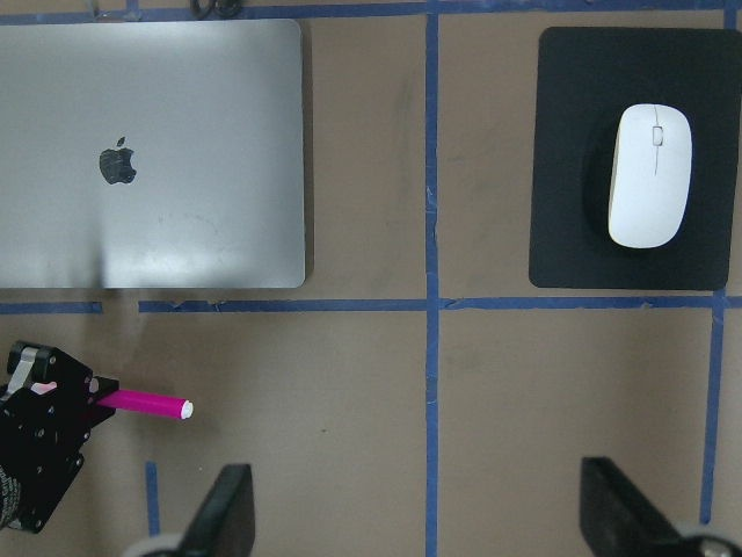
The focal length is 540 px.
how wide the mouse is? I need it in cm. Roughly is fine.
6 centimeters
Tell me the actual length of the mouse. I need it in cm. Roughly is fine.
11 centimeters
